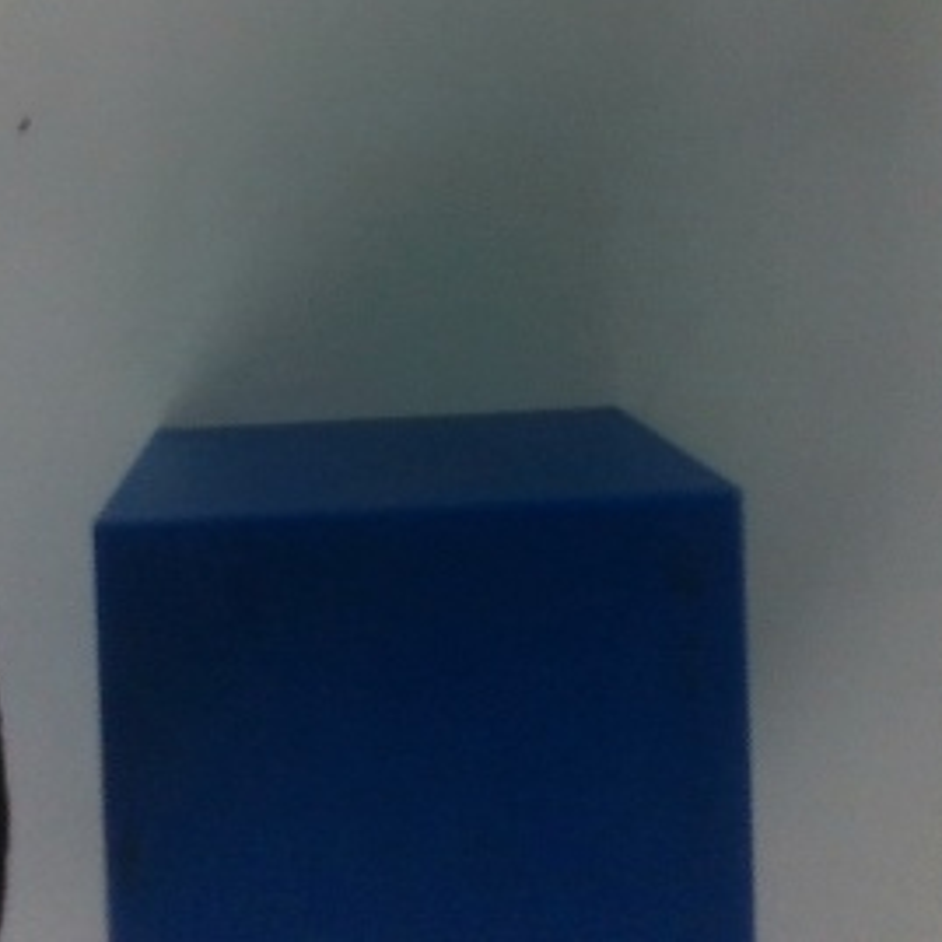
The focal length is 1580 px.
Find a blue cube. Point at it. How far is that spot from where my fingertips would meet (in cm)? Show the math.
Where the fingertips would meet: pixel (500, 701), depth ~ 11.9 cm
Blue cube: pixel (421, 597), depth ~ 12.4 cm
Ahead = object depth - fingertip depth = 12.4 - 11.9 = 0.5 cm
Right of the fingertips ~ -0.6 cm
Down from the fingertips ~ -0.7 cm
Total distance = sqrt(ahead**2 + right**2 + down**2) = sqrt(0.5**2 + (-0.6)**2 + (-0.7)**2) = 1.0 cm
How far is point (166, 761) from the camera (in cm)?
12.3
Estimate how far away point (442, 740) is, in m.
0.124
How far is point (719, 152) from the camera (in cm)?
16.9
